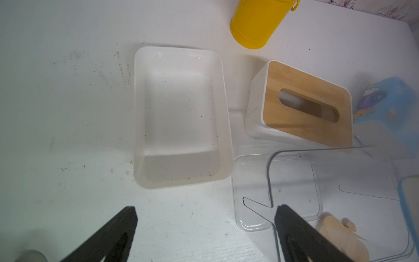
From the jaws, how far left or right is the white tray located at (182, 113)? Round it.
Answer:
4 centimetres to the left
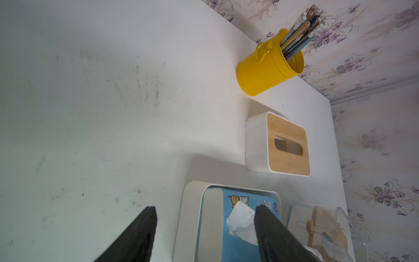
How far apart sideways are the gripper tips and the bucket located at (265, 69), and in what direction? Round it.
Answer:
12 centimetres to the right
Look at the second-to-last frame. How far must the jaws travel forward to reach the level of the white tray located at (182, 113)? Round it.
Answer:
18 centimetres
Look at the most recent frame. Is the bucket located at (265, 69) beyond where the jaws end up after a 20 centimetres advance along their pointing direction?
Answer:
yes
